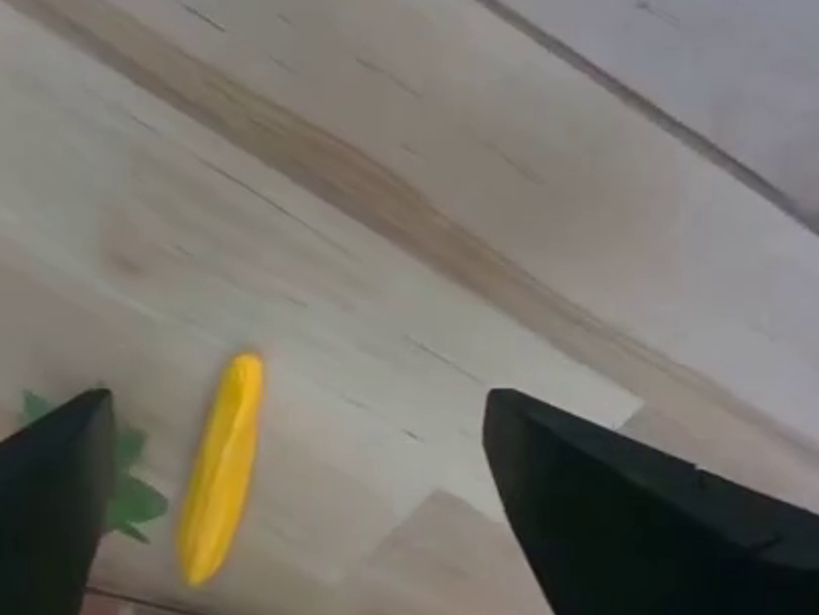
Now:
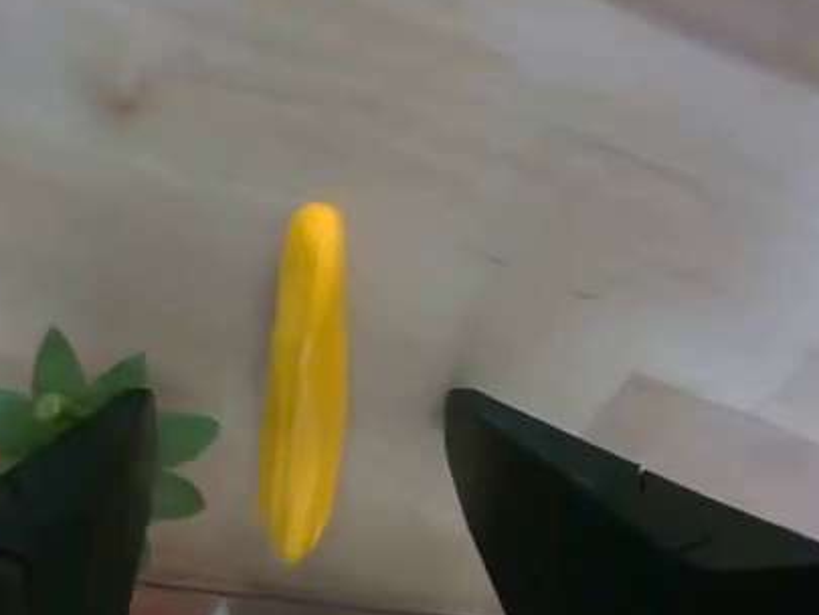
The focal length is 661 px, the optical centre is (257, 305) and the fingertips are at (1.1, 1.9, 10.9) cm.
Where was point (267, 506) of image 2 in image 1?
[182, 544]
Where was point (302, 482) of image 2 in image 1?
[210, 530]
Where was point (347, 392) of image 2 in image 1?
[251, 475]
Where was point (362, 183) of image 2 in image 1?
[280, 346]
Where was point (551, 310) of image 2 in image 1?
[391, 442]
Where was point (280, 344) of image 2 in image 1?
[210, 441]
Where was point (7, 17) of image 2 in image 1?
[60, 197]
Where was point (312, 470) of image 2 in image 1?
[219, 523]
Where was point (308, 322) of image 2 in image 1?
[232, 428]
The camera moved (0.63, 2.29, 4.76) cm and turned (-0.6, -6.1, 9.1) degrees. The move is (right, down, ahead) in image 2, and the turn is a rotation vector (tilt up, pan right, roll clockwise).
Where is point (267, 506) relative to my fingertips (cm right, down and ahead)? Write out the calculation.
Same point in image 1: (182, 544)
Lens distortion: small
Without the rotation = (182, 544) rotated by (0.6, 6.1, -9.1) degrees = (290, 539)
Shift in y = 539 − 506 = 33 px
Pixels from centre = 539 − 305 = 234 px
Depth = (focal length × move down − pixels from centre × move ahead) ÷ shift = (661 × 2.29 − 234 × 4.76) ÷ 33 = (1513.69 − 1113.84) ÷ 33 = 399.85 ÷ 33 = 12.1 cm
Right of the camera = (x − centre x) × depth ÷ focal length = (267 − 257) × 12.1 ÷ 661 = 0.2 cm
Down from the camera = (y − centre y) × depth ÷ focal length = (506 − 305) × 12.1 ÷ 661 = 3.7 cm
Offset = (right, down, depth) − fingertips = (0.2, 3.7, 12.1) − (1.1, 1.9, 10.9) = (-0.9, 1.8, 1.2) cm
Between the fingers? no
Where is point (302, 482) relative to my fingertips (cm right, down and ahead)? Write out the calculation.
Same point in image 1: (210, 530)
Lens distortion: small
Without the rotation = (210, 530) rotated by (0.6, 6.1, -9.1) degrees = (316, 522)
Shift in y = 522 − 482 = 40 px
Pixels from centre = 522 − 305 = 217 px
Depth = (focal length × move down − pixels from centre × move ahead) ÷ shift = (661 × 2.29 − 217 × 4.76) ÷ 40 = (1513.69 − 1032.92) ÷ 40 = 480.77 ÷ 40 = 12.0 cm
Right of the camera = (x − centre x) × depth ÷ focal length = (302 − 257) × 12.0 ÷ 661 = 0.8 cm
Down from the camera = (y − centre y) × depth ÷ focal length = (482 − 305) × 12.0 ÷ 661 = 3.2 cm
Offset = (right, down, depth) − fingertips = (0.8, 3.2, 12.0) − (1.1, 1.9, 10.9) = (-0.3, 1.3, 1.1) cm
Between the fingers? maybe
